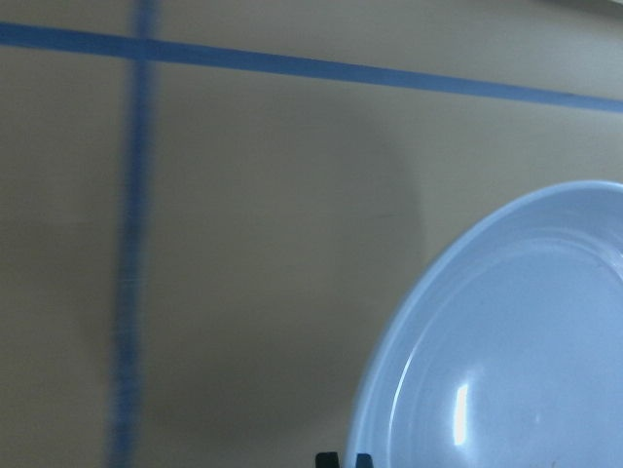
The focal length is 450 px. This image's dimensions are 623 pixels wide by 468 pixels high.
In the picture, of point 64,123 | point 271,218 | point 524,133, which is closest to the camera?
point 64,123

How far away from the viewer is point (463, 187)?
0.307m

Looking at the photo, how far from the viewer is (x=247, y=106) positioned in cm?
24.9

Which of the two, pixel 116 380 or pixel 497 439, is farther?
pixel 116 380

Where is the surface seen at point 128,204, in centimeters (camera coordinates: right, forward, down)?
(-9.1, 22.6, -1.6)

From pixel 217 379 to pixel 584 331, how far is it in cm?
18.3

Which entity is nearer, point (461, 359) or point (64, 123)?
point (461, 359)

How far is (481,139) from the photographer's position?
31.1 centimetres

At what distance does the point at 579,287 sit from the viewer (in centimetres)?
20.2

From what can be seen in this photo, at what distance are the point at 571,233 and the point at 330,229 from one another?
0.413 ft

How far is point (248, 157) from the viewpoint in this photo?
250mm

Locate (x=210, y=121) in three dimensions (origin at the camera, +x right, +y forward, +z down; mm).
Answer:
(-54, 241, -61)

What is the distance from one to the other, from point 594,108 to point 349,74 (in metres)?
0.214

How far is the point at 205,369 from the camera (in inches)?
9.66

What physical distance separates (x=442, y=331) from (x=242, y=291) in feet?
0.379

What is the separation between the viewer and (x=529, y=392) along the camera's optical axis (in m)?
0.194

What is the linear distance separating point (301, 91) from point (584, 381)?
0.672 ft

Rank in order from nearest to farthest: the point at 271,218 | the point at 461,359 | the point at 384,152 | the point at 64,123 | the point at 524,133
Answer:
the point at 461,359 → the point at 64,123 → the point at 271,218 → the point at 384,152 → the point at 524,133

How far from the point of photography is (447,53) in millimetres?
298

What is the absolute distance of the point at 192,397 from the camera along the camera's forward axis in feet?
0.796

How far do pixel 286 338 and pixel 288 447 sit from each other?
0.064 metres

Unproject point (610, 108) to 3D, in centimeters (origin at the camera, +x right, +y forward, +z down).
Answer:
(23.8, 35.9, -10.2)

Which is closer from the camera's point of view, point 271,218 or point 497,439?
point 497,439
